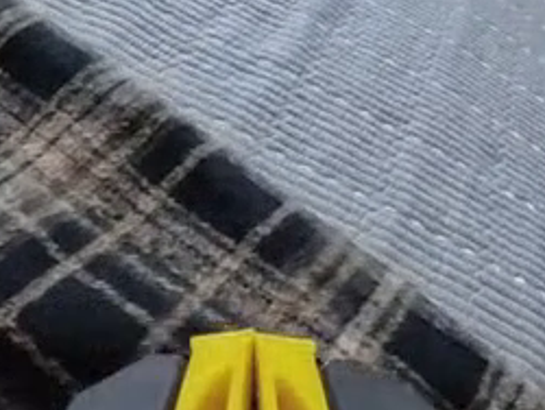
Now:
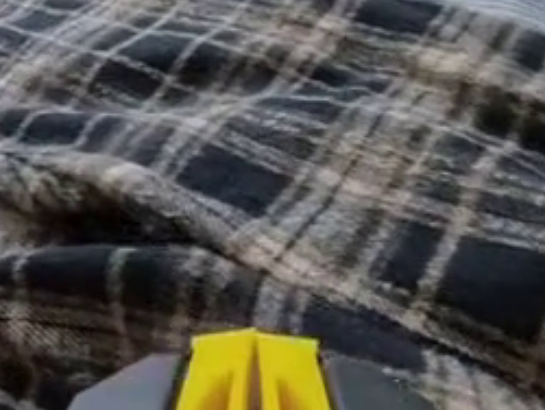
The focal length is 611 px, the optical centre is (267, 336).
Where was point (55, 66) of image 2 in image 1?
out of view
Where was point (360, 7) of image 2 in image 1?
[386, 331]
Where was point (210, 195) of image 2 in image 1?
out of view
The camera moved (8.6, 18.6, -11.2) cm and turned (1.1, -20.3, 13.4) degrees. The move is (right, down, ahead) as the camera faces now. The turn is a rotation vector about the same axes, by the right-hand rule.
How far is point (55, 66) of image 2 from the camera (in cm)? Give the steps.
Same point in image 1: out of view, so can't triangulate
Depth: about 36.3 cm
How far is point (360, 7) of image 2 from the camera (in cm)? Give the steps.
Same point in image 1: (386, 331)
Lens distortion: too large to triangulate
Depth: about 35.3 cm
